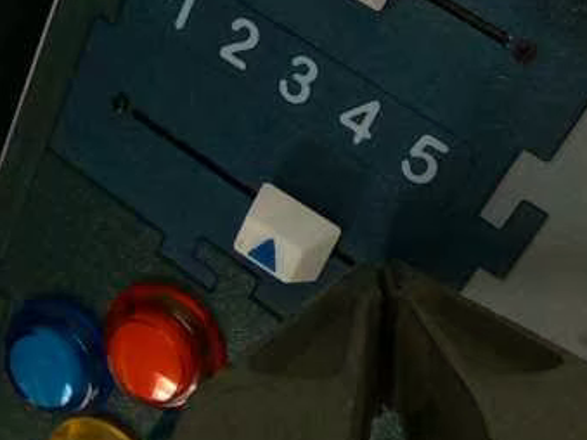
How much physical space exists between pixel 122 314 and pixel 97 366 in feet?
0.069

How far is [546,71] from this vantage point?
129 millimetres

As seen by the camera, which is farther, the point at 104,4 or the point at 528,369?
the point at 104,4

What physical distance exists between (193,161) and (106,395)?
0.236 ft

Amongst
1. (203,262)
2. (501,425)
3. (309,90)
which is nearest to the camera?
(501,425)

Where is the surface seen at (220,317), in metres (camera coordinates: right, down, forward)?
(-0.017, 0.022, 0.175)

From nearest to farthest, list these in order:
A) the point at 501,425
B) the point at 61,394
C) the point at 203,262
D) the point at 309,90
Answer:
the point at 501,425 → the point at 309,90 → the point at 203,262 → the point at 61,394

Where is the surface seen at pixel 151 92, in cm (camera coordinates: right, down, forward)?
(-3.1, -2.8, 16.4)

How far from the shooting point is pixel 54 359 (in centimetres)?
19.2

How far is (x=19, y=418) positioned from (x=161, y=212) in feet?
0.276

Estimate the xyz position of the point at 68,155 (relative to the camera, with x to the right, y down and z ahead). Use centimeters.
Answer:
(-5.4, -1.6, 17.9)

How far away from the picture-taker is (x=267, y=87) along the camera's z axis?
15.2cm

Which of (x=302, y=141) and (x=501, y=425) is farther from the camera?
(x=302, y=141)

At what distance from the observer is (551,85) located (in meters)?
0.129

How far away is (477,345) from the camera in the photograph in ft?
0.312

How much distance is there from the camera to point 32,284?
0.647 feet

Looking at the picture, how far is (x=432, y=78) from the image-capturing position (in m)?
0.137

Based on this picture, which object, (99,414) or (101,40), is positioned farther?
(99,414)

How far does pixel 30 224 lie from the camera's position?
0.191m

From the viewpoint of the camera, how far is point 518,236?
140 millimetres

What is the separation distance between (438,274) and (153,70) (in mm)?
76

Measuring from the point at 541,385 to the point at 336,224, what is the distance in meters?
0.077

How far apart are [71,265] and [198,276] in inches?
1.45
